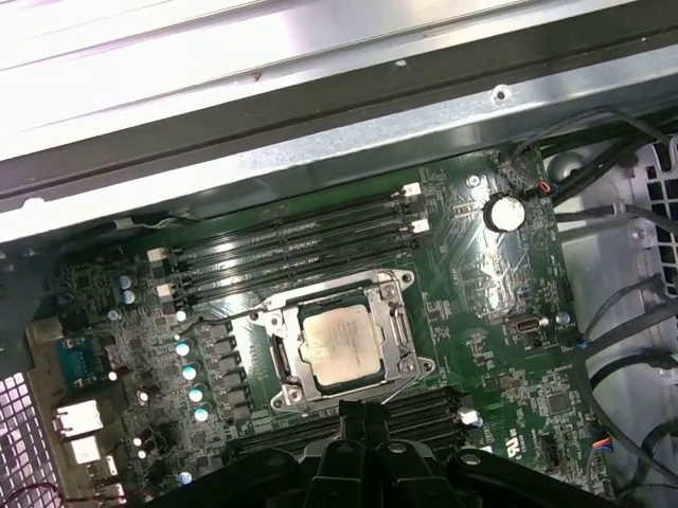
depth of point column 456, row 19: 27.0 cm
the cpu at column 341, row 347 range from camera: 25.0 cm
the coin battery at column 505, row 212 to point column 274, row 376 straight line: 17.2 cm
